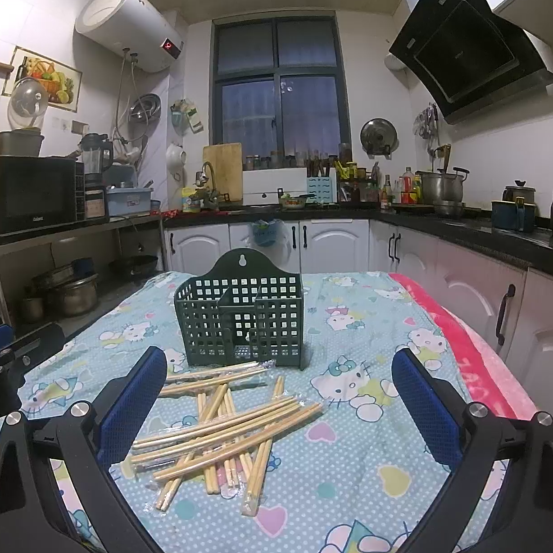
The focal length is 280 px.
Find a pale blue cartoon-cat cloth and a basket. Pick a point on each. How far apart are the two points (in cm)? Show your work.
Pale blue cartoon-cat cloth: pixel (351, 481), depth ≈ 18.4 cm
Basket: pixel (238, 312), depth ≈ 36.6 cm
Difference across the image ≈ 17.4 cm
Depth difference = 36.6 − 18.4 = 18.2 cm
Straight-line distance = √(difference across the image² + depth difference²) = √(17.4² + 18.2²) = 25.2 cm
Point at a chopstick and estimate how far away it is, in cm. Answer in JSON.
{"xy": [193, 465], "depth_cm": 20.0}
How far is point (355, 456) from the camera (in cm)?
21.2
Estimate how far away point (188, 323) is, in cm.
37.2
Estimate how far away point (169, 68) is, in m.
1.571
